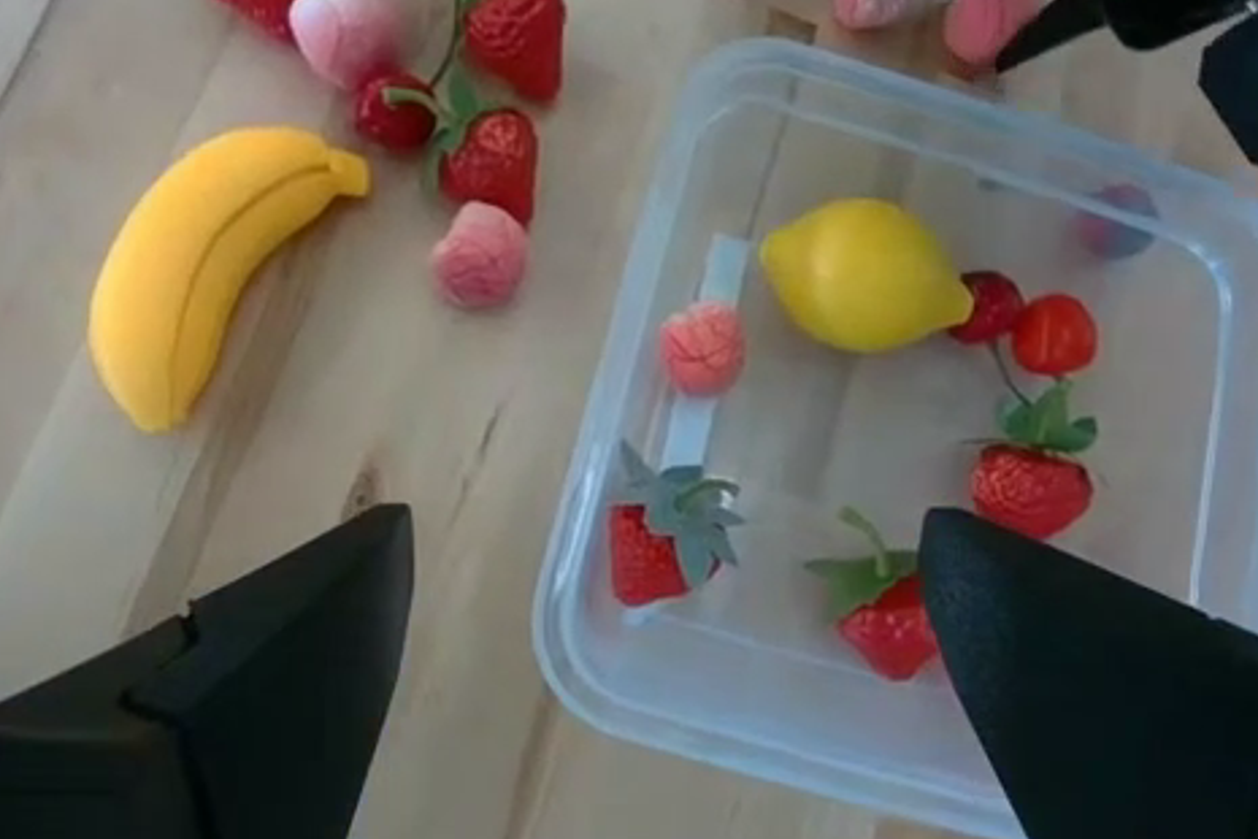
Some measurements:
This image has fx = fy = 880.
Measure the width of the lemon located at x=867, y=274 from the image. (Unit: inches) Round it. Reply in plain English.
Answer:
Measured across, the lemon located at x=867, y=274 comes to 2 in.
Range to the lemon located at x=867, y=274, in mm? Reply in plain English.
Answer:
From the lens, the lemon located at x=867, y=274 is about 239 mm away.
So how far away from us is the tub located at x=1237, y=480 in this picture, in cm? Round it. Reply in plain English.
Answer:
The tub located at x=1237, y=480 has a depth from the camera of 28 cm.
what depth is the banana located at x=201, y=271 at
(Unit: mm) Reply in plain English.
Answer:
The depth of the banana located at x=201, y=271 is 232 mm.
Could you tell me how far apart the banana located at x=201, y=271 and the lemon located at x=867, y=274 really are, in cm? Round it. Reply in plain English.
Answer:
Between the banana located at x=201, y=271 and the lemon located at x=867, y=274, the distance is 18 cm.
